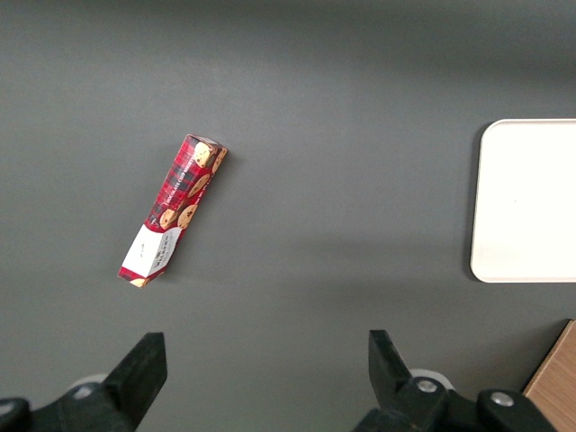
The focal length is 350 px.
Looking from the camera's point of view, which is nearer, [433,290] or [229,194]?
[229,194]

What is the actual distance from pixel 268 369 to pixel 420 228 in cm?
34.6

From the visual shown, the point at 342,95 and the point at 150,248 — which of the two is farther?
the point at 342,95

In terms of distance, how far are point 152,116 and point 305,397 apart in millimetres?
525

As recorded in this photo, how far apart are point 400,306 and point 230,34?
49.3 cm

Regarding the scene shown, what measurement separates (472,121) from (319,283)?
34.2 cm

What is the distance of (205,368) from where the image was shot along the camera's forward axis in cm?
59.2

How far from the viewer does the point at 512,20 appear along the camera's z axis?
0.497 m

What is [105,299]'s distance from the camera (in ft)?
1.835

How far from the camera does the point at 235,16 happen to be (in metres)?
0.489

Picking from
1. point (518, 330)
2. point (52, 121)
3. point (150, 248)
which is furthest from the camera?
point (518, 330)

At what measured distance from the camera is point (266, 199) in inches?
21.17

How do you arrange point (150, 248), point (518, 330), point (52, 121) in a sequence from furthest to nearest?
point (518, 330) → point (52, 121) → point (150, 248)

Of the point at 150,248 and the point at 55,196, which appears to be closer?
the point at 150,248

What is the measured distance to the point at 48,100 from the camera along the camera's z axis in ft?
1.647

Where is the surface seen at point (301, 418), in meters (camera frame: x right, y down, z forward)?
(0.020, 0.352, 0.617)

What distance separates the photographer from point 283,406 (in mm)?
611

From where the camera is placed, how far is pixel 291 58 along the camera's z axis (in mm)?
500

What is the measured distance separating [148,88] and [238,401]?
53.1 cm

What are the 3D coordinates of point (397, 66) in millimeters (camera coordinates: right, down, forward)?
(155, -225, 505)

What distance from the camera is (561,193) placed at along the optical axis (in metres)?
0.549

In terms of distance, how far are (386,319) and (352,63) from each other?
1.349 ft

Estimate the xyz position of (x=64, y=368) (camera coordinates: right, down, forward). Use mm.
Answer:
(-380, 248, 583)
